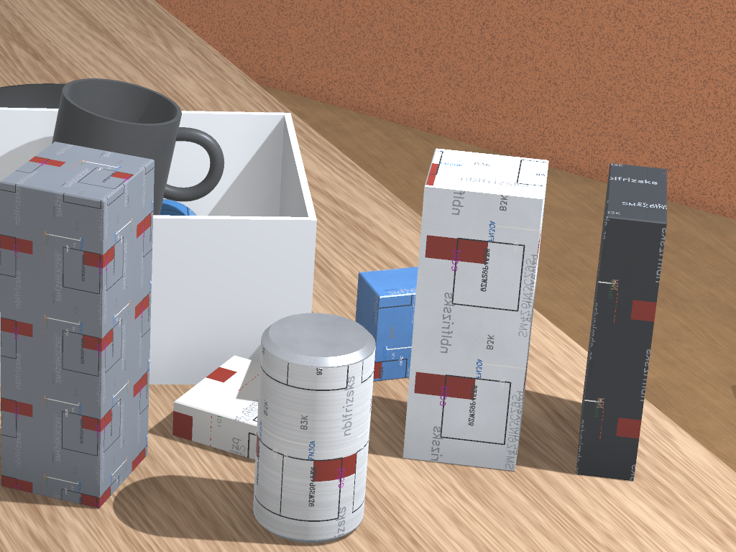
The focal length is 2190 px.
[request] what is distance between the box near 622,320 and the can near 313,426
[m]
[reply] 0.21 metres.
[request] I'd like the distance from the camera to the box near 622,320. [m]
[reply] 1.33 metres.
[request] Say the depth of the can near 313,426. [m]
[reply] 1.25 metres.
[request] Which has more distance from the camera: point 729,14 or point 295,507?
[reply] Point 729,14.
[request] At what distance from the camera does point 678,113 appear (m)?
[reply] 4.02 metres.
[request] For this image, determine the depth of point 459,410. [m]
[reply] 1.37 metres.
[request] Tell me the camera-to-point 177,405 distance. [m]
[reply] 1.38 metres.
